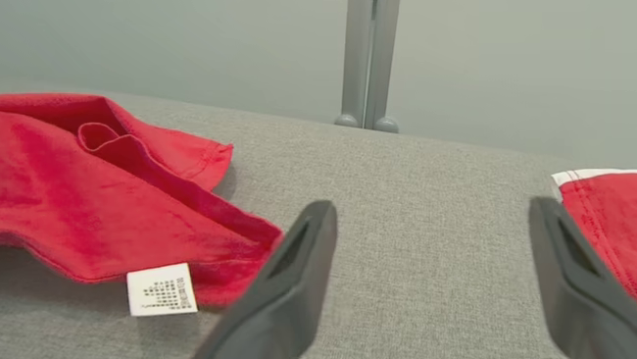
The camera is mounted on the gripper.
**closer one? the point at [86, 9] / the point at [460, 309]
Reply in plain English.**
Measured from the camera, the closer of the point at [86, 9] and the point at [460, 309] is the point at [460, 309].

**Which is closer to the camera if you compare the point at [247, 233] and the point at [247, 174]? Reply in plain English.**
Depth-wise, of the point at [247, 233] and the point at [247, 174], the nearer is the point at [247, 233].

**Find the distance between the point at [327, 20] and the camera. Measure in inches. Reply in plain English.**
Seen from the camera, the point at [327, 20] lies at a depth of 28.4 inches.

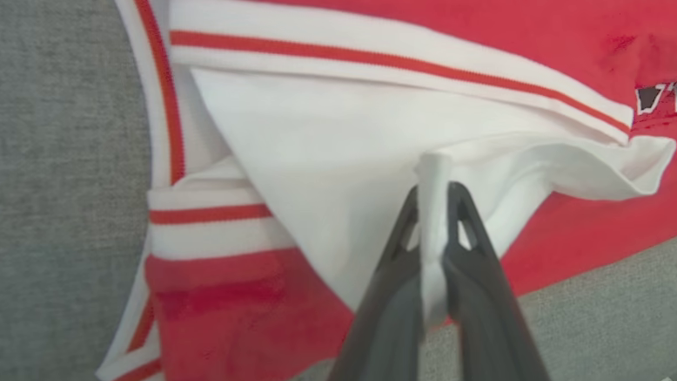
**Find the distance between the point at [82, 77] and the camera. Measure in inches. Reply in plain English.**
Seen from the camera, the point at [82, 77] lies at a depth of 5.0 inches.

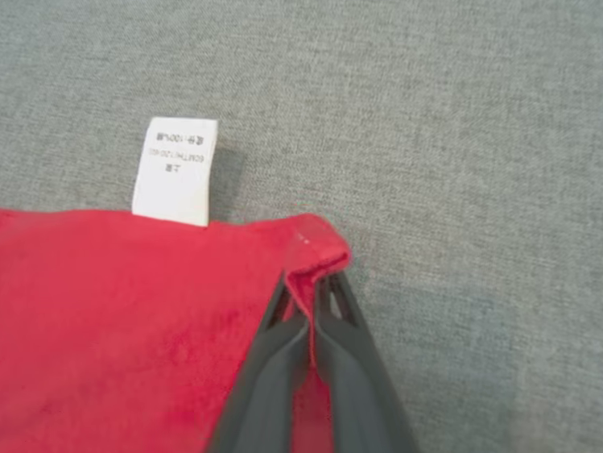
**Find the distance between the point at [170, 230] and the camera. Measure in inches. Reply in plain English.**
Seen from the camera, the point at [170, 230] lies at a depth of 5.1 inches.

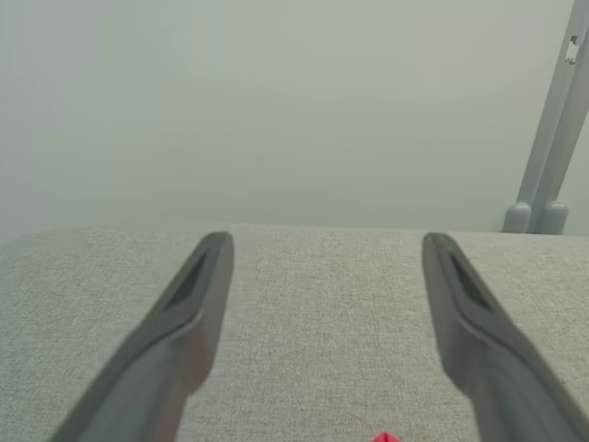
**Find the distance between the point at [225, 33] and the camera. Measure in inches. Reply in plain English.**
Seen from the camera, the point at [225, 33] lies at a depth of 24.5 inches.

